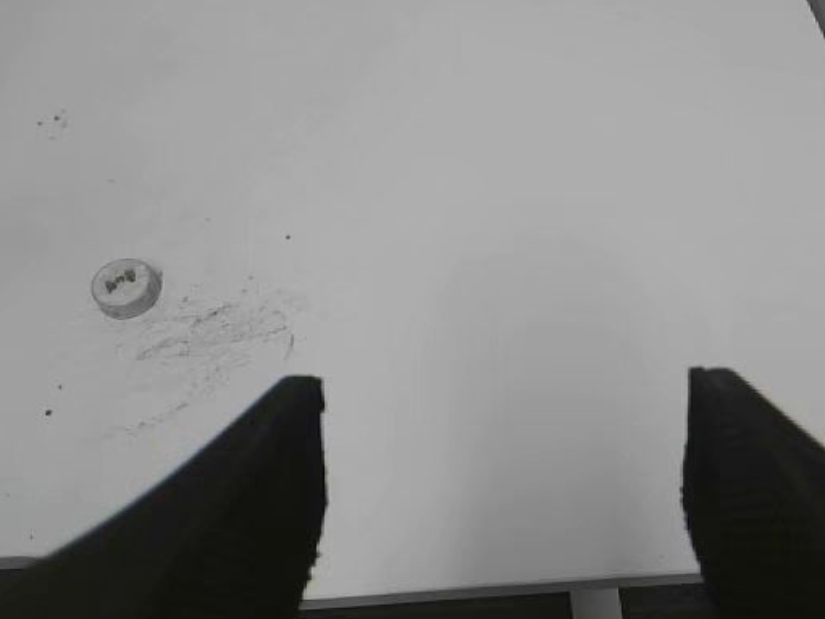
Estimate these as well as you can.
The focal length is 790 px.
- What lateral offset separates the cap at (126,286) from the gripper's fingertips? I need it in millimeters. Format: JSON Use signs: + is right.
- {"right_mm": -186}
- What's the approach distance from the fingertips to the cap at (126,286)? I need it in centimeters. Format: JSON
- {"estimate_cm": 26.2}
